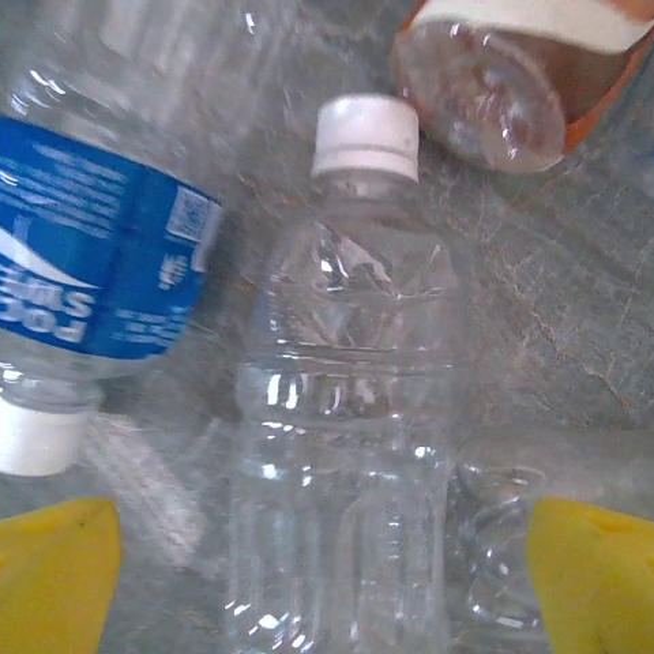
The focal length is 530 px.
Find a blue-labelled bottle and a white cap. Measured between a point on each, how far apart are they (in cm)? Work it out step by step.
Blue-labelled bottle: pixel (81, 235), depth ≈ 12.0 cm
White cap: pixel (363, 130), depth ≈ 14.4 cm
Gap in the image plane ≈ 7.3 cm
Depth gap = 14.4 − 12.0 = 2.4 cm
Straight-line distance = √(gap in the image plane² + depth gap²) = √(7.3² + 2.4²) = 7.7 cm
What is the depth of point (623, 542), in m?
0.073
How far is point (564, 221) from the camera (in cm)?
18.5
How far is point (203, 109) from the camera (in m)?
0.177
